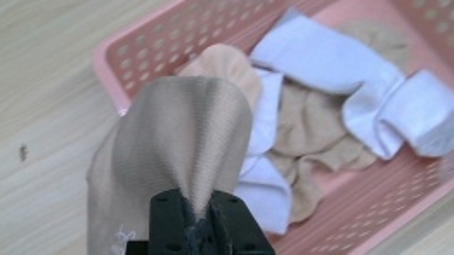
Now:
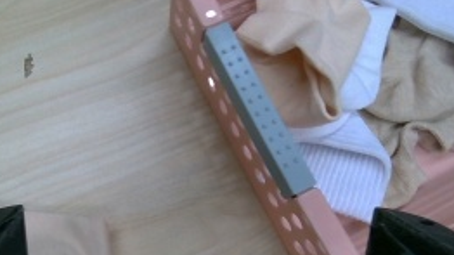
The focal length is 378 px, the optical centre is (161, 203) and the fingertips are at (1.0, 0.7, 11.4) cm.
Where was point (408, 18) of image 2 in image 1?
[293, 78]
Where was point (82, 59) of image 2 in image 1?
[61, 142]
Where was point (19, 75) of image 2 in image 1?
[17, 160]
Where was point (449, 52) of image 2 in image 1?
[327, 99]
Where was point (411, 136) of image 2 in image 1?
[305, 165]
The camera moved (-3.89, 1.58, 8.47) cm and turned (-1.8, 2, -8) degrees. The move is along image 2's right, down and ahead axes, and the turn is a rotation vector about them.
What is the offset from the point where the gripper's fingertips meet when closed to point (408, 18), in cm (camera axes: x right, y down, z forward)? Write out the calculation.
In image 1: (293, 78)
Lens distortion: small
Corrected for the turn = (293, 78) rotated by (1.8, -2, 8) degrees = (296, 85)
Shift in x = 296 - 408 = -112 px
Pixels from centre = 296 - 161 = 135 px
Depth = (focal length · move right - pixels from centre · move ahead) / shift = (378 · (-3.89) - 135 · 8.47) / (-112) = (-1470.42 - 1143.45) / (-112) = -2613.87 / (-112) = 23.3 cm
Right of the camera ≈ 15.4 cm
Down from the camera ≈ -11.6 cm
From the fingertips = (right, down, depth) - fingertips = (15.4, -11.6, 23.3) - (1.0, 0.7, 11.4) = (14.4, -12.3, 11.9) cm
Between the fingers? no
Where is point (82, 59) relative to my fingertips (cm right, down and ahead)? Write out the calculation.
In image 1: (61, 142)
Lens distortion: small
Corrected for the turn = (61, 142) rotated by (1.8, -2, 8) degrees = (57, 115)
Shift in y = 115 - 59 = 56 px
Pixels from centre = 115 - 203 = -88 px
Depth = (focal length · move down - pixels from centre · move ahead) / shift = (378 · 1.58 - (-88) · 8.47) / 56 = (597.24 - (-745.36)) / 56 = 1342.6 / 56 = 24.0 cm
Right of the camera = (x - centre x) · depth / focal length = (82 - 161) · 24.0 / 378 = -5.0 cm
Down from the camera = (y - centre y) · depth / focal length = (59 - 203) · 24.0 / 378 = -9.1 cm
From the fingertips = (right, down, depth) - fingertips = (-5.0, -9.1, 24.0) - (1.0, 0.7, 11.4) = (-6.0, -9.8, 12.6) cm
Between the fingers? no
